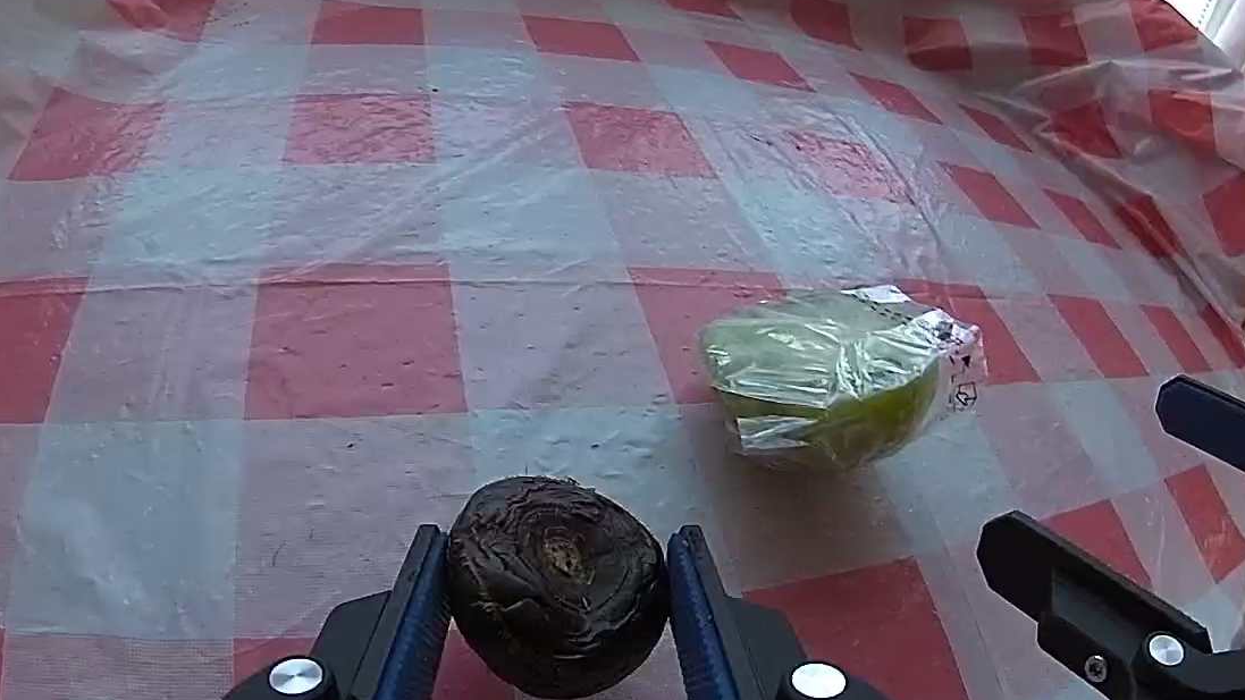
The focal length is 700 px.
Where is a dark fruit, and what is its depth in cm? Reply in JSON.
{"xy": [557, 605], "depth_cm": 10.6}
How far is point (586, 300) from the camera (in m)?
0.210
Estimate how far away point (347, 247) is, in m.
0.205
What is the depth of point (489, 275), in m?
0.210
